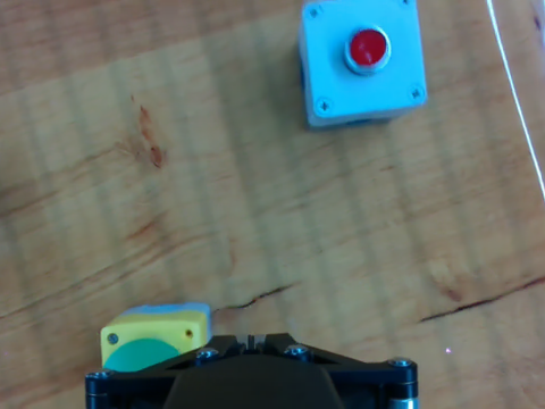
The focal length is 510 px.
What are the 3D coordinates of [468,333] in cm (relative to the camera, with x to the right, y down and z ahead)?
(16.2, 10.7, 43.2)

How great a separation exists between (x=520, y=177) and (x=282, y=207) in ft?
0.647

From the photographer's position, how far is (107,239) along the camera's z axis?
0.422m

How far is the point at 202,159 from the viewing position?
424 millimetres

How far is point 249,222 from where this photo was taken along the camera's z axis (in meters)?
0.426

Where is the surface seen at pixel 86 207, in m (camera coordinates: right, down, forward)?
(-0.154, 0.002, 0.422)

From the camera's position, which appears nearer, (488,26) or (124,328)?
(124,328)

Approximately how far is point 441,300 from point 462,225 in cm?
6.5

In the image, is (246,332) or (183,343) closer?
(183,343)

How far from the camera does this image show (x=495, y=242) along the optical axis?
0.432m

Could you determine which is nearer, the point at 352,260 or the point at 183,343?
the point at 183,343

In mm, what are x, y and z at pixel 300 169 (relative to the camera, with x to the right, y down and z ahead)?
(23, -29, 426)

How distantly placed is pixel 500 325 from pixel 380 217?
0.437ft

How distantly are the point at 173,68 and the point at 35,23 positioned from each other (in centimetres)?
11.8

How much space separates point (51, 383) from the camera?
42.2 centimetres

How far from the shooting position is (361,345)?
1.408ft

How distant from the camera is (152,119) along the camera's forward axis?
1.384 feet

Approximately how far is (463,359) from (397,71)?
247 millimetres

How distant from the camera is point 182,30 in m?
0.421

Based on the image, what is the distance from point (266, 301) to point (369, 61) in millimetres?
208

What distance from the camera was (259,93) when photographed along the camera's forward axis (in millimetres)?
424
